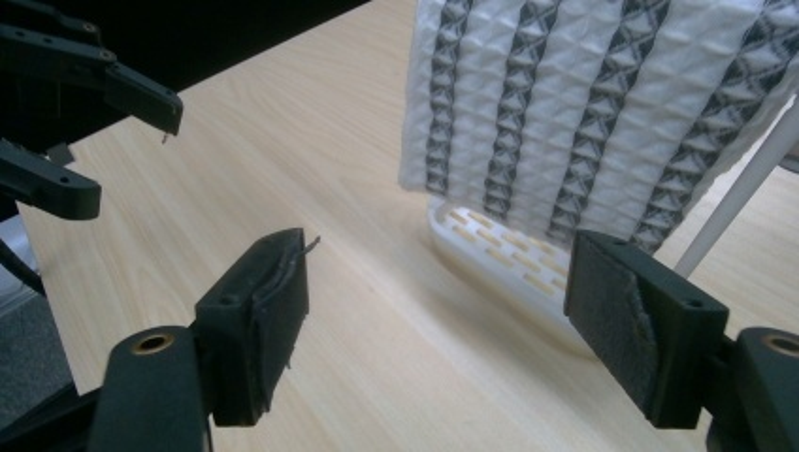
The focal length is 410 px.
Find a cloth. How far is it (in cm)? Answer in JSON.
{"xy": [588, 102], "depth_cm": 15.6}
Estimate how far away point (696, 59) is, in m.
0.125
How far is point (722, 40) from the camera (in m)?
0.119
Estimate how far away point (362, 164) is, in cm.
37.9
